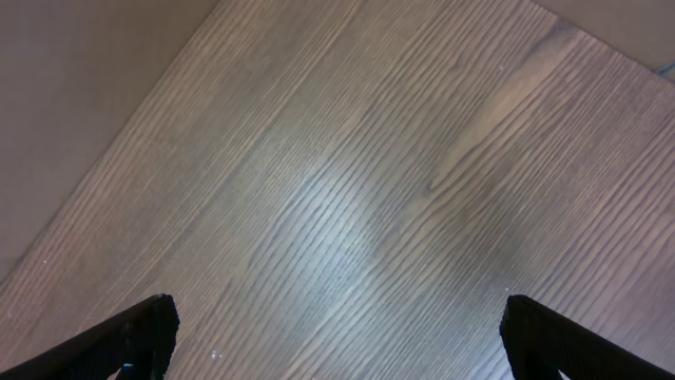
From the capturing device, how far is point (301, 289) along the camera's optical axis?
41.6 cm

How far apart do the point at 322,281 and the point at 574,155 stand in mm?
326

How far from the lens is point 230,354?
42.1cm

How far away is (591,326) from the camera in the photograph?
1.212ft

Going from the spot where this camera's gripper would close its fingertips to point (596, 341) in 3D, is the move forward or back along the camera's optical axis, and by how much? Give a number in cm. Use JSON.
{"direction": "back", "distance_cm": 2.9}

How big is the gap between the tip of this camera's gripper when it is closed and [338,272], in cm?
32.4

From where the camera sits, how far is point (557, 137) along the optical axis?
1.285 ft

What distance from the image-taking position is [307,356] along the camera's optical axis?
408 millimetres

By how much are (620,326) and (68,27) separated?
0.652 metres

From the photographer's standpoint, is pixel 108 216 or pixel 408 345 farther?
pixel 108 216

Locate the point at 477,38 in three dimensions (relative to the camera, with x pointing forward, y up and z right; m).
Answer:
(0.414, 0.183, 0.174)

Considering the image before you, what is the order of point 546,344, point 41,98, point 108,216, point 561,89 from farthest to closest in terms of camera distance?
1. point 108,216
2. point 561,89
3. point 41,98
4. point 546,344

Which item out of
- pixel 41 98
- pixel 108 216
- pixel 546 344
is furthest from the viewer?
pixel 108 216

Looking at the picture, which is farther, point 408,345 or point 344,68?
point 344,68

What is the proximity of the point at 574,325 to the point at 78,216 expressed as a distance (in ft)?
1.847

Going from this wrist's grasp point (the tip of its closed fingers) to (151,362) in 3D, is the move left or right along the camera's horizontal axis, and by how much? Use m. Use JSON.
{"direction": "left", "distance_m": 0.045}

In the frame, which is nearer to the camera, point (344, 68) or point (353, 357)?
point (353, 357)

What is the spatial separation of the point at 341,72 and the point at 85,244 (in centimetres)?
41.3

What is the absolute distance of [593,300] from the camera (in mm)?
371

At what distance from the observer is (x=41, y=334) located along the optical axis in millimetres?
458

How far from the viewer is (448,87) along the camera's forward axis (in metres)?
0.414

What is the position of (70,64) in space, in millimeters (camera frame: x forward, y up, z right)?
(360, 131, -281)

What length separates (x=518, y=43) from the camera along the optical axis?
16.03 inches

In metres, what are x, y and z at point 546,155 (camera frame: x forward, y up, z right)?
(0.391, 0.038, 0.245)

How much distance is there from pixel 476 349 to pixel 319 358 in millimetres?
181

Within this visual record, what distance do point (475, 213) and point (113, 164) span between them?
475 millimetres

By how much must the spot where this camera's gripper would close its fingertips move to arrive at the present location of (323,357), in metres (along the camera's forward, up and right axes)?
(0.310, -0.165, -0.013)
